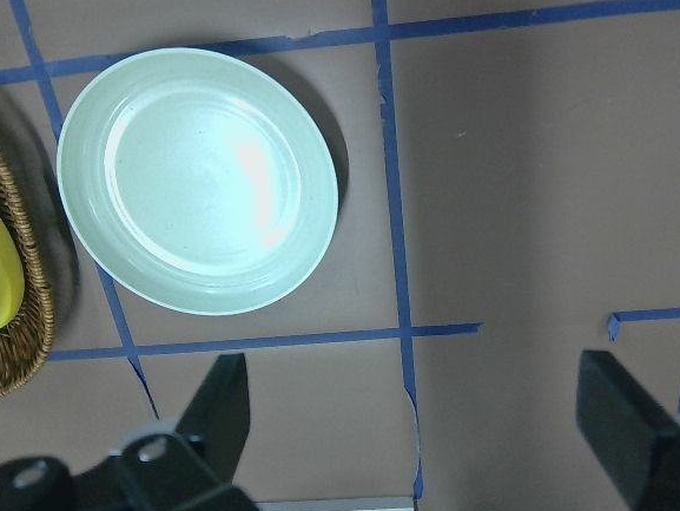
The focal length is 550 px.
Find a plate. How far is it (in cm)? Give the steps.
Pixel: (196, 176)
Opposite edges: (94, 78), (299, 284)
Size in the image = √((299 - 94)² + (284 - 78)²) = 291 px
True size ≈ 19.5 cm
Distance from the camera = focal length × true size / size in the image = 550 × 19.5 / 291 = 36.9 cm
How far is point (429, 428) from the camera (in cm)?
49.8
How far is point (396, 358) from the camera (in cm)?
46.7
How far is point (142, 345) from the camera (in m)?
0.470
